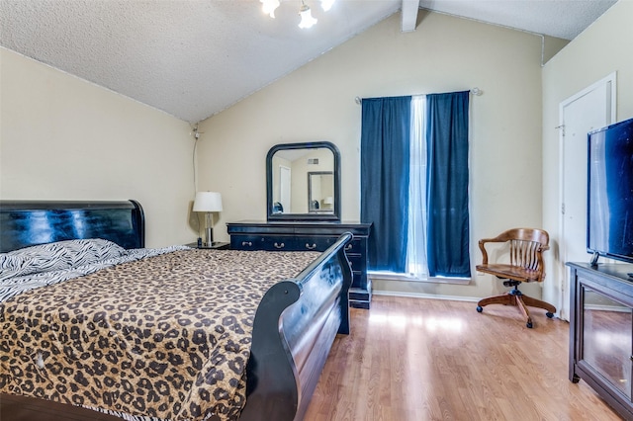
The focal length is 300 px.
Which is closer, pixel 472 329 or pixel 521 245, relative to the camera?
pixel 472 329

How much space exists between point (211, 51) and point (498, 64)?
3.10 m

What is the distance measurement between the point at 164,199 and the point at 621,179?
405 centimetres

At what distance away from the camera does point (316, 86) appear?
3.84 metres

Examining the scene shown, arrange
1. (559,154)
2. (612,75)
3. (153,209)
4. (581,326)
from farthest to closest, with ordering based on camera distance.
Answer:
(153,209)
(559,154)
(612,75)
(581,326)

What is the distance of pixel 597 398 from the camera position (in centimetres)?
175

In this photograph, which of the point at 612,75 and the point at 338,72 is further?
the point at 338,72

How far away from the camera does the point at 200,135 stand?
4.23 m

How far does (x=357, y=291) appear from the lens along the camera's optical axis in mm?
3301

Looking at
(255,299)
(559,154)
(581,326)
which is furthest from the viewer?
(559,154)

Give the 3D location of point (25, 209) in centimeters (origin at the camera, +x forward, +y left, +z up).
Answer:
(218, 211, 1)

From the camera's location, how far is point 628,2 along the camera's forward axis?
205 centimetres

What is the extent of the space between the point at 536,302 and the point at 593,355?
135 centimetres

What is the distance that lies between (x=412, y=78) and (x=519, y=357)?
2977mm

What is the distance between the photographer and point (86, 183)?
273cm

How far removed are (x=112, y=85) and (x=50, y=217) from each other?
1388 mm

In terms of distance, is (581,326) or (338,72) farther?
(338,72)

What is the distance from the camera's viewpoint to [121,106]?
307 cm

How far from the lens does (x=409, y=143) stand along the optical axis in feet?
11.6

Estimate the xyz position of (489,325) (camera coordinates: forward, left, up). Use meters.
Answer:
(2.79, -1.59, -1.06)

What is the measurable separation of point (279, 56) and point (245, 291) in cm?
297

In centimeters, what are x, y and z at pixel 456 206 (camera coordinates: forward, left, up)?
(341, -158, 5)

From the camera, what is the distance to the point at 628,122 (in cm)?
164
